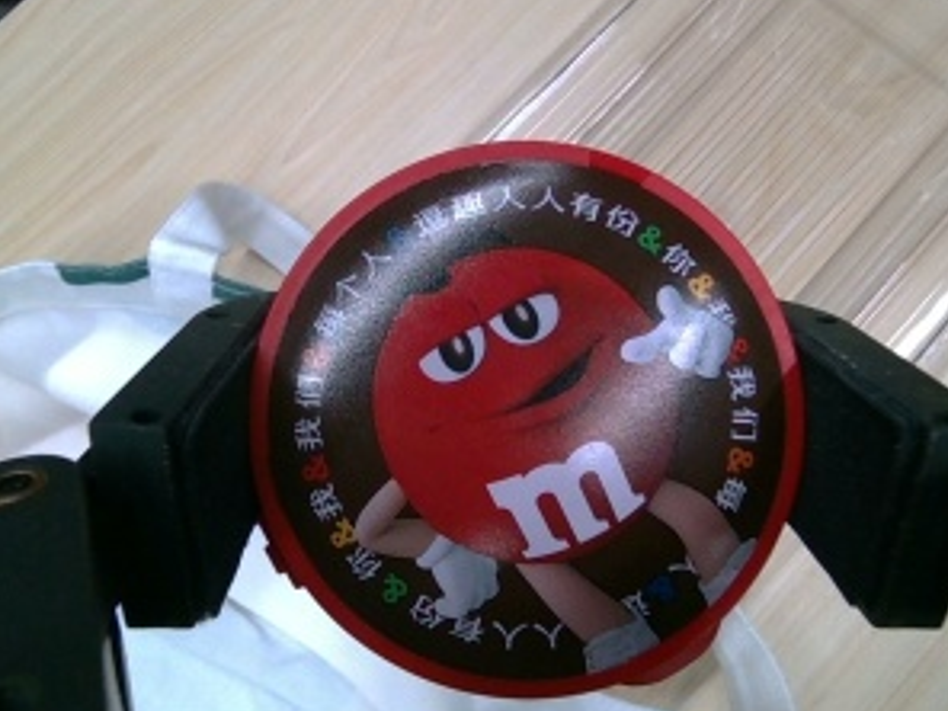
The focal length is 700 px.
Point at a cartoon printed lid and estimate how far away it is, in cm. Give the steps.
Location: (526, 392)
Opposite edges: (254, 417), (802, 417)
Size in pixels = 802 - 254 = 548 px
True size ≈ 6.0 cm
Depth = focal length · true size / size in pixels = 700 · 6.0 / 548 = 7.7 cm
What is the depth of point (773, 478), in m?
0.074
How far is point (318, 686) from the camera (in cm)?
28.4
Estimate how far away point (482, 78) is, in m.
0.335
